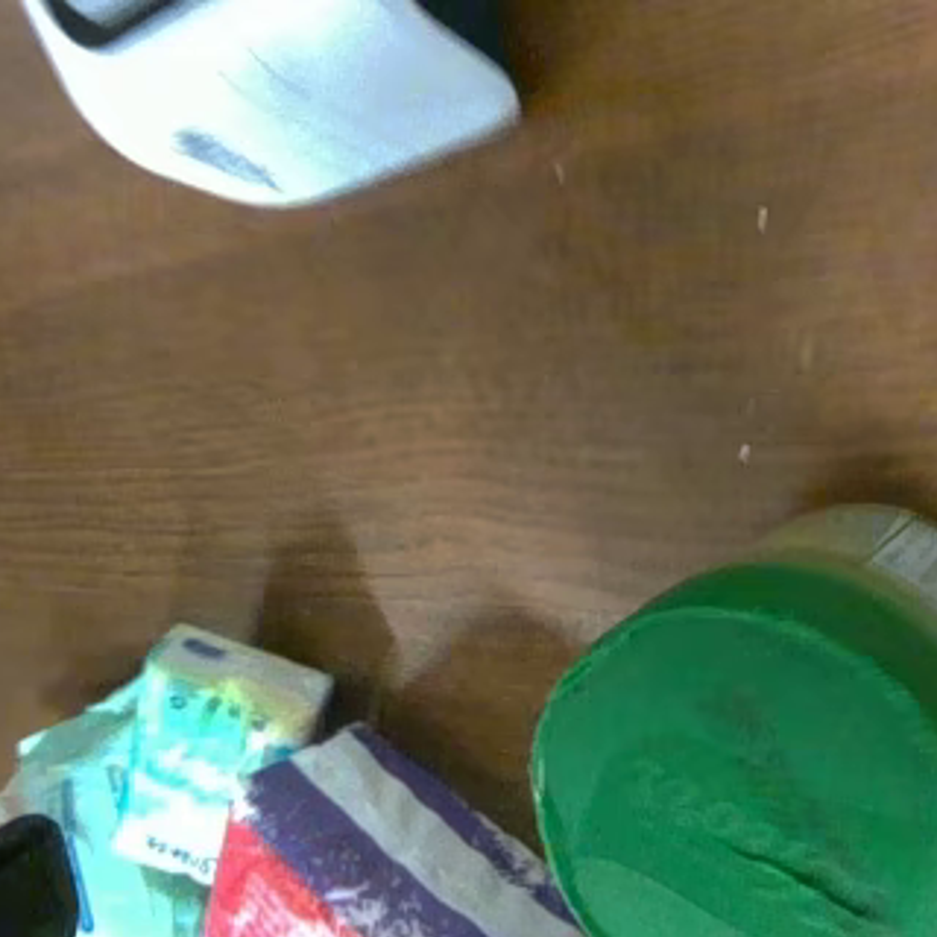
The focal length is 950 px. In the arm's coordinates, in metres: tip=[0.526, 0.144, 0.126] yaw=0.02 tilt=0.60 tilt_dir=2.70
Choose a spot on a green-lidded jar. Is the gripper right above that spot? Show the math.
Green-lidded jar: pixel (789, 730)
Going straight down, the gripper lands at: (695, 734)
Error right in the image ≈ 0.012 m
Error up in the image ≈ 0.003 m
Image right, in the arm's axes = (cos(yaw), sin(yaw)) = (cos(0.02), sin(0.02)) = (1.000, 0.020)
Image up, in the arm's axes = (-sin(yaw), cos(yaw)) = (-0.020, 1.000)
Move = error right × image right + error up × image up = 0.012 × (1.000, 0.020) + 0.003 × (-0.020, 1.000) = (0.012, 0.003) m
New position = tip + move = (0.526, 0.144) + (0.012, 0.003) = (0.538, 0.147) m
Distance to move = √(0.012² + 0.003²) = 0.012 m
Lined up (within 0.02 m)? 0.012 < 0.02, so yes
